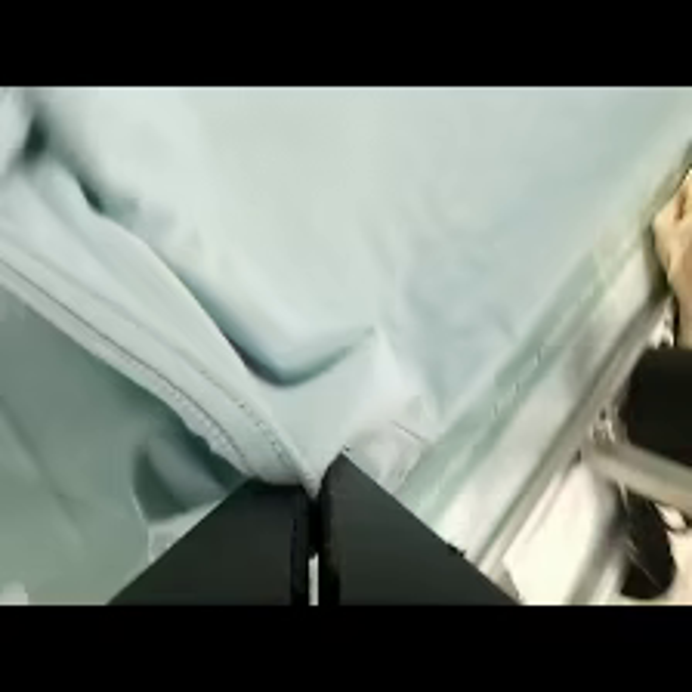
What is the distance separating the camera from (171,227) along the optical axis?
284 mm

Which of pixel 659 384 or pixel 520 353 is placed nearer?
pixel 520 353

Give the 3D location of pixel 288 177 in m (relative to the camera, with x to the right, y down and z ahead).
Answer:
(-0.015, -0.080, 0.330)

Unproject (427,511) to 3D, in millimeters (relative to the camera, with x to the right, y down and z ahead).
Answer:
(64, 93, 447)

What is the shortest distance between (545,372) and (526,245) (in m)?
0.098

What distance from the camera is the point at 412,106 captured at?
15.36 inches

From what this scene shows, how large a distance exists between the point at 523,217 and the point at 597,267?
0.436ft

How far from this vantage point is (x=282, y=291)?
1.095 feet

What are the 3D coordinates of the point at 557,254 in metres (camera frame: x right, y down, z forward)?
(0.172, -0.075, 0.541)

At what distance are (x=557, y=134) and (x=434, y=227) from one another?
16.4cm

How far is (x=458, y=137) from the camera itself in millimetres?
427

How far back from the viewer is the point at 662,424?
23.13 inches

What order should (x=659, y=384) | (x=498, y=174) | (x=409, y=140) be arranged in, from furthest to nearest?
(x=659, y=384) > (x=498, y=174) > (x=409, y=140)

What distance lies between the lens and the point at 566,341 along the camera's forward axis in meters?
0.566

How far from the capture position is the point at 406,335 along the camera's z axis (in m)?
0.410

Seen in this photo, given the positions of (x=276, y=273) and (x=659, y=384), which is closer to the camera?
(x=276, y=273)

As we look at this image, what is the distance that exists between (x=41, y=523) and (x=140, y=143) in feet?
0.467

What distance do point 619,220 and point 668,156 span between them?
122 millimetres

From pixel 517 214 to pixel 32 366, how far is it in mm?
342

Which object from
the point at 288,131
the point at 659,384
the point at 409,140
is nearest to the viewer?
the point at 288,131

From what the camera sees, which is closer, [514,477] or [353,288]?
[353,288]

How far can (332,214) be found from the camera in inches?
13.94

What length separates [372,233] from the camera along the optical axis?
1.243 ft
